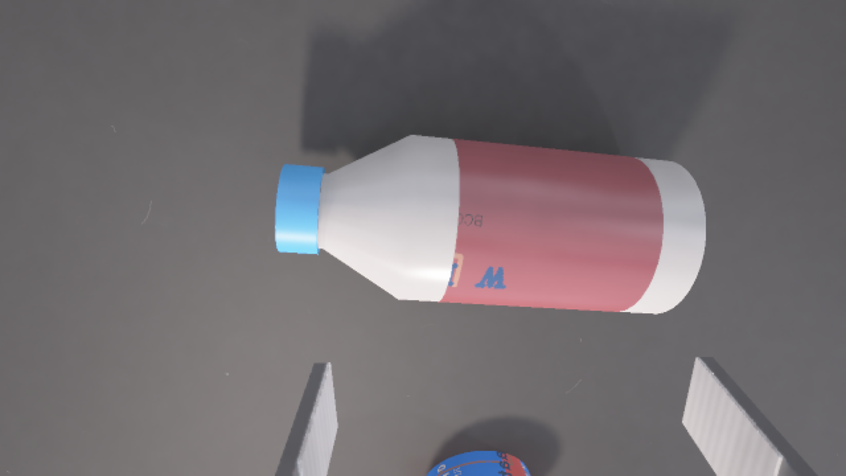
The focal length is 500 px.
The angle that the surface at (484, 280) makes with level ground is 10 deg.
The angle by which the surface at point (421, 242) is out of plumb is 75 deg.
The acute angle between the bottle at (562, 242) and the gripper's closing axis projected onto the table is 9 deg.
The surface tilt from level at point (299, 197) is 44 deg.
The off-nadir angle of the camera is 32 deg.
